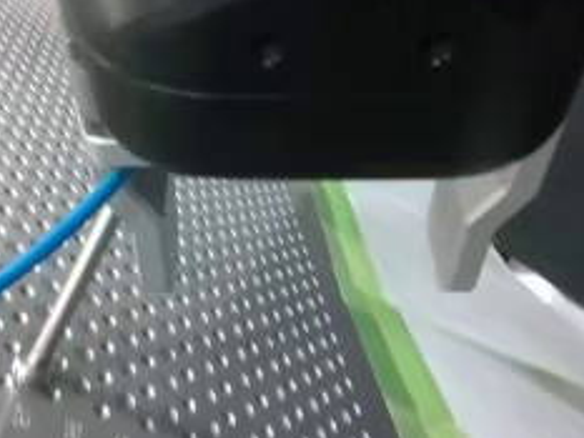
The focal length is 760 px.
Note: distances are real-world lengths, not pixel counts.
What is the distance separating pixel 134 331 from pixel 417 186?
1.851 feet

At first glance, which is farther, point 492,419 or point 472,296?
point 472,296

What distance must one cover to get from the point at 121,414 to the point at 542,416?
0.33 meters

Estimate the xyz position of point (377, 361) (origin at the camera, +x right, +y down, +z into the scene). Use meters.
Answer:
(0.051, 0.086, 0.460)

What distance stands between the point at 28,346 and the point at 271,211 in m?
0.28

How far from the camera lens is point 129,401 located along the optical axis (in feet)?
1.04

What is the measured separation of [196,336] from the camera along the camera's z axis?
0.38 metres

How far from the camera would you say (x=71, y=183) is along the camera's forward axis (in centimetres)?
44.2

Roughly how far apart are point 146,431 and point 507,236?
0.69 m

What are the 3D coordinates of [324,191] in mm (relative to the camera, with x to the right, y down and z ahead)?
(29, -24, 673)

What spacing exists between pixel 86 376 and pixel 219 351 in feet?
0.27

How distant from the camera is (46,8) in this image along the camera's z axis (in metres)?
0.69

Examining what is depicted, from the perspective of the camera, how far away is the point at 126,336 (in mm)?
350

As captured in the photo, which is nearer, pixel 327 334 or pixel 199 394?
pixel 199 394

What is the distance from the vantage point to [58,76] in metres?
0.57

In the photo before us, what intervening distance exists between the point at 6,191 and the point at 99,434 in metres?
0.17

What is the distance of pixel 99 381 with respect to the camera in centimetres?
31.3

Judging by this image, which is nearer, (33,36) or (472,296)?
(33,36)

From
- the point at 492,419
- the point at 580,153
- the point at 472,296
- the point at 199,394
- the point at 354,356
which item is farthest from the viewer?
the point at 580,153

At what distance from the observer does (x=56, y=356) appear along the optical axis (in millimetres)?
312

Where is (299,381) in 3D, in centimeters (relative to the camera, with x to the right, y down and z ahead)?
(0.4, 8.5, 39.6)

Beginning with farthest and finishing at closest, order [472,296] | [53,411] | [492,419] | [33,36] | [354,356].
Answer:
[472,296] > [33,36] > [492,419] > [354,356] > [53,411]

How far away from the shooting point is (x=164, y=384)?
13.32 inches
